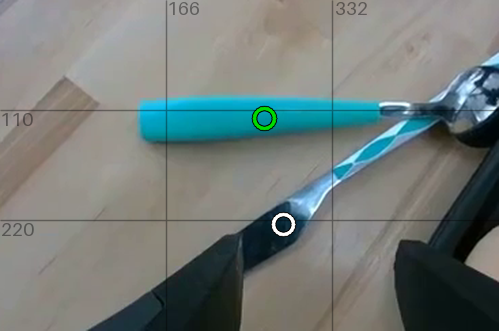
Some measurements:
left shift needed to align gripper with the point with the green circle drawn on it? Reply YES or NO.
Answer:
YES.
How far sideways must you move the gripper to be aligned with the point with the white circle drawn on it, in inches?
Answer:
0.3 inches to the left.
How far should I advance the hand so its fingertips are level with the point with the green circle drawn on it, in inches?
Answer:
4.1 inches.
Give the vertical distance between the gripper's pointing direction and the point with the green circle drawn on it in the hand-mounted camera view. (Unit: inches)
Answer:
0.5 inches up.
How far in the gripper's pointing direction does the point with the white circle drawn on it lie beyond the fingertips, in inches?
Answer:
3.4 inches.
